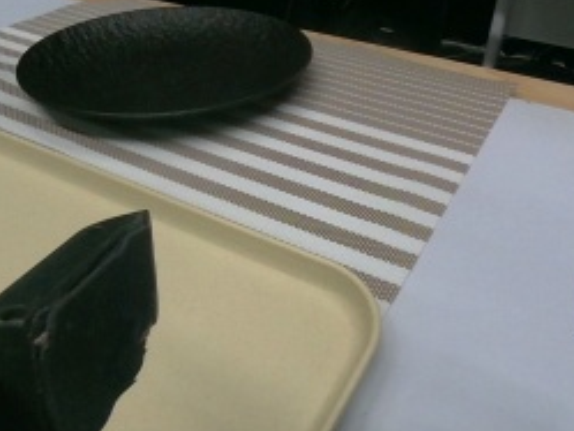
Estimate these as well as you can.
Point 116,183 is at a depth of 260 mm.
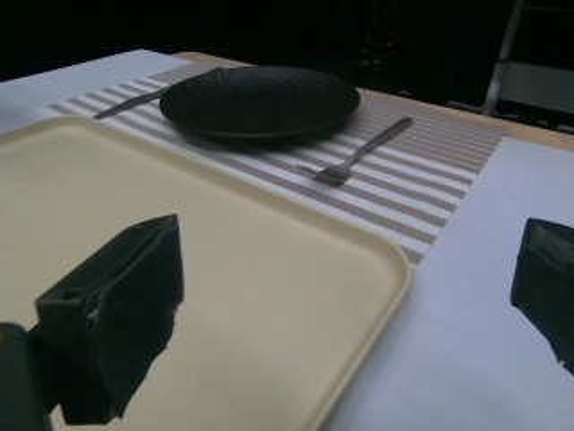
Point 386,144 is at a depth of 369 mm.
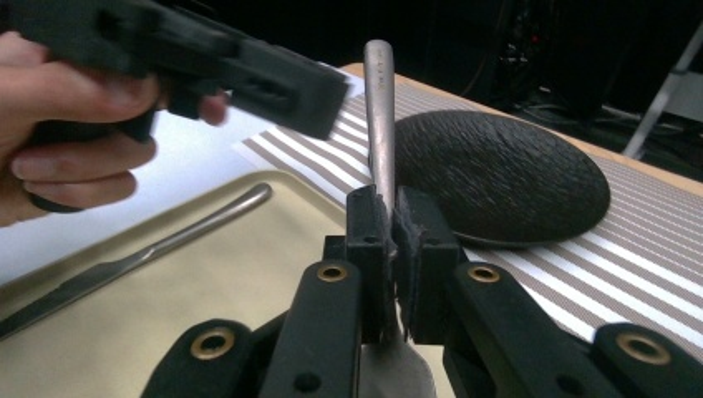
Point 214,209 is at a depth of 303 mm.
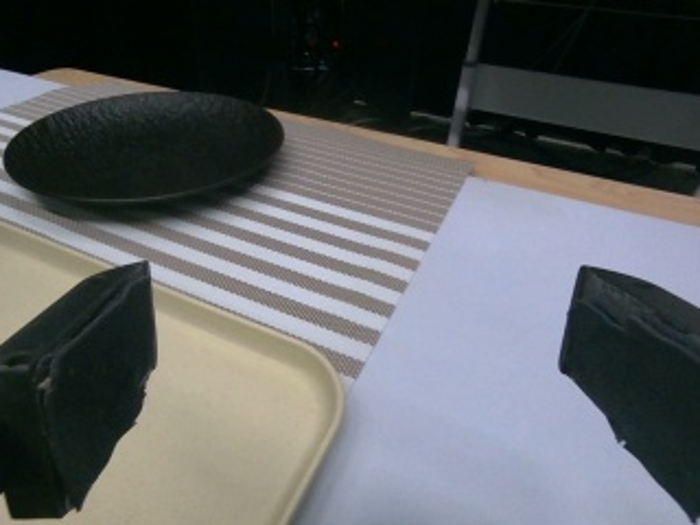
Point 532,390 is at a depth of 222 mm.
